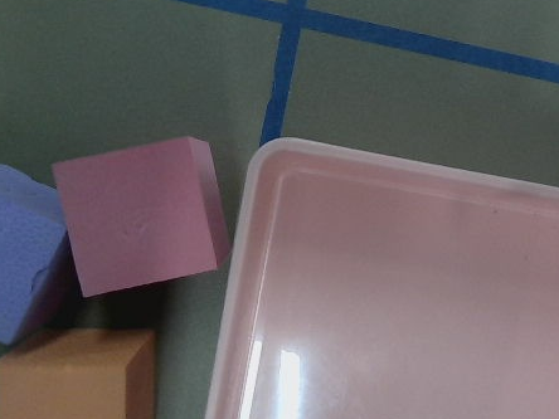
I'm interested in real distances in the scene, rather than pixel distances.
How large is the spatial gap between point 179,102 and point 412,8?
13.3 cm

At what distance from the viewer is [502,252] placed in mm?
314

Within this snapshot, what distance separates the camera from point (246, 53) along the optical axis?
0.310 m

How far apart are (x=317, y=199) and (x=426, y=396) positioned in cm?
12.8

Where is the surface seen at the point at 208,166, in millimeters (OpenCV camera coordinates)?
(-35, -21, 294)

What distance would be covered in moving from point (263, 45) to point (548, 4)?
15.5 cm

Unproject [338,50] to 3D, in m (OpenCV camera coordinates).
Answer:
(0.031, -0.084, 0.308)

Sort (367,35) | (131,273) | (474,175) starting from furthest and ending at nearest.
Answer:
(367,35)
(131,273)
(474,175)

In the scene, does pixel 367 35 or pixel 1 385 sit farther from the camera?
pixel 367 35

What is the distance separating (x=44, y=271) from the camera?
0.265 m

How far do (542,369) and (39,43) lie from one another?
0.325m

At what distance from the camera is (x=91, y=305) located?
1.057ft

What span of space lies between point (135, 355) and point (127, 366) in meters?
0.012

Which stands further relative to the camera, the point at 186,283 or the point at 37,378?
the point at 186,283

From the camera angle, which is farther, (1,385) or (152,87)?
(152,87)

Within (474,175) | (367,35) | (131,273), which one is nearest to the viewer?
(474,175)

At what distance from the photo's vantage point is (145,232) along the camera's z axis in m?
0.261

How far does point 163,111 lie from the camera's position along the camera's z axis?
0.313m

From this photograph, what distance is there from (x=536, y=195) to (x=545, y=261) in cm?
11.5

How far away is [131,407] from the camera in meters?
0.280

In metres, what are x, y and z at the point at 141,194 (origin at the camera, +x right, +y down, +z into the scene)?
(-0.060, -0.007, 0.260)

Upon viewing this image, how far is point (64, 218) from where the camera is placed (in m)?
0.275

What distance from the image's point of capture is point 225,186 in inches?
12.41
